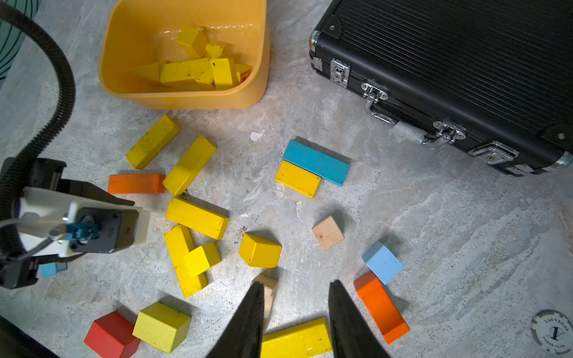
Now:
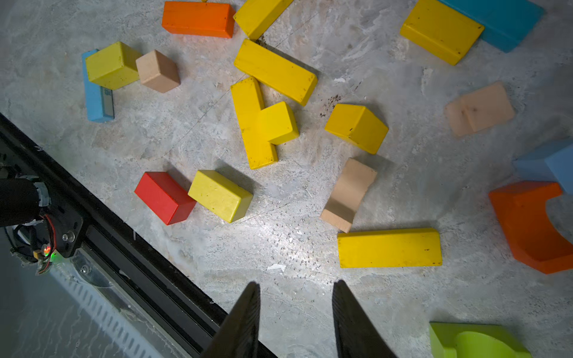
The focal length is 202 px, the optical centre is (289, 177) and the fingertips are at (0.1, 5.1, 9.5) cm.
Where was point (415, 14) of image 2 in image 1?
[280, 172]
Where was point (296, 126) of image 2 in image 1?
[217, 255]
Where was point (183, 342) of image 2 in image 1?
out of view
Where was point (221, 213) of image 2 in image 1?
[161, 346]
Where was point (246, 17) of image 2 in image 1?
[171, 183]
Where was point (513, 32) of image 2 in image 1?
[336, 179]
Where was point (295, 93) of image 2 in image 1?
[212, 233]
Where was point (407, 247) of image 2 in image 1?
[306, 341]
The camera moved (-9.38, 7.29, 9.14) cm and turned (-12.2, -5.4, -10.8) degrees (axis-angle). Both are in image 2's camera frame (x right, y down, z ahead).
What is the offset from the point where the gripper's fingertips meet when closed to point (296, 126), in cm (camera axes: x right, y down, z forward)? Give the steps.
In image 1: (217, 255)
Lens distortion: small, but non-square pixels can throw off triangulation
Depth by eye ≈ 21.4 cm
Right of the camera ≈ 0.7 cm
Down from the camera ≈ -5.1 cm
Offset = (right, down, depth) - fingertips = (0.7, -5.1, 21.4) - (0.1, 5.1, 9.5) = (0.6, -10.2, 11.9) cm
Between the fingers? no
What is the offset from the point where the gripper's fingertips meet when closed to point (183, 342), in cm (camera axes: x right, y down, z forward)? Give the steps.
In image 1: out of view, so can't triangulate
Depth by eye ≈ 25.6 cm
Right of the camera ≈ -13.6 cm
Down from the camera ≈ 19.7 cm
Offset = (right, down, depth) - fingertips = (-13.6, 19.7, 25.6) - (0.1, 5.1, 9.5) = (-13.7, 14.6, 16.1) cm
Between the fingers? no
